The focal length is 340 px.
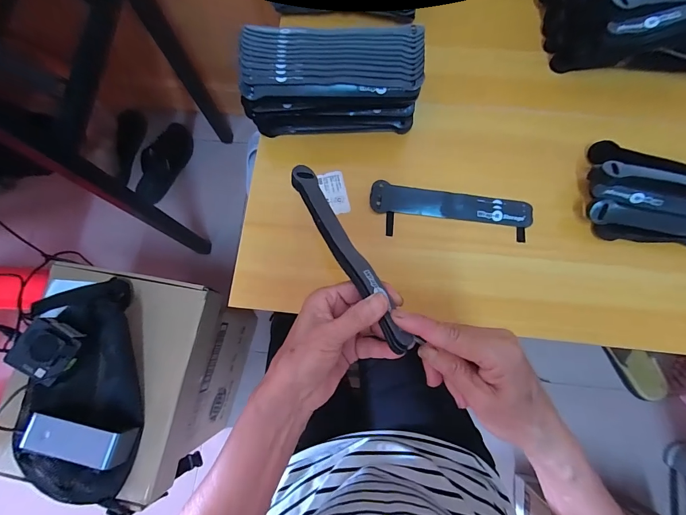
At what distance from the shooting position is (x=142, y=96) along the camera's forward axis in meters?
0.937

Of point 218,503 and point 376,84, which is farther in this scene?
point 376,84

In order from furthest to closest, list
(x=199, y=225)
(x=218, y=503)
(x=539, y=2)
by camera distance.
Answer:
(x=199, y=225) > (x=539, y=2) > (x=218, y=503)

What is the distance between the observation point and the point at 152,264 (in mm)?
958

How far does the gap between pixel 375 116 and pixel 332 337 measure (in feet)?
0.982

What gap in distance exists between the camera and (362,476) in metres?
0.347

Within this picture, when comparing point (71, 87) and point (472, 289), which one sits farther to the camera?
point (71, 87)

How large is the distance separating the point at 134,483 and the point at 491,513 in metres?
0.475

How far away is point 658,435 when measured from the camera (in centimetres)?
78.9

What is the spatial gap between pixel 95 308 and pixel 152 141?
693mm

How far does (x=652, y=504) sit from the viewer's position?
760mm

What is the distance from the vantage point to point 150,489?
484mm

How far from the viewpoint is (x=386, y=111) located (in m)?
0.414

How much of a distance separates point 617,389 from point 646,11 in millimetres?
817

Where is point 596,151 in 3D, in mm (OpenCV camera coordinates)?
(324, -135, 427)

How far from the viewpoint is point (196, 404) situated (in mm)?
614

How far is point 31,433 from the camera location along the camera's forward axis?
0.451 metres

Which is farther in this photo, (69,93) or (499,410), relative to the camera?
(69,93)

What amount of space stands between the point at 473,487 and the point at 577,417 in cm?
65.9

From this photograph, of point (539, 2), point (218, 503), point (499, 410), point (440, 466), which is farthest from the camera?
point (539, 2)

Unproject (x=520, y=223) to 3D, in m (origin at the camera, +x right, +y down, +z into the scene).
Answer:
(0.218, -0.041, 0.413)

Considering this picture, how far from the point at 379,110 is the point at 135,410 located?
0.548 metres

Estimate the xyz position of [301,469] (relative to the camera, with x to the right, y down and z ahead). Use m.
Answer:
(-0.050, 0.258, 0.409)
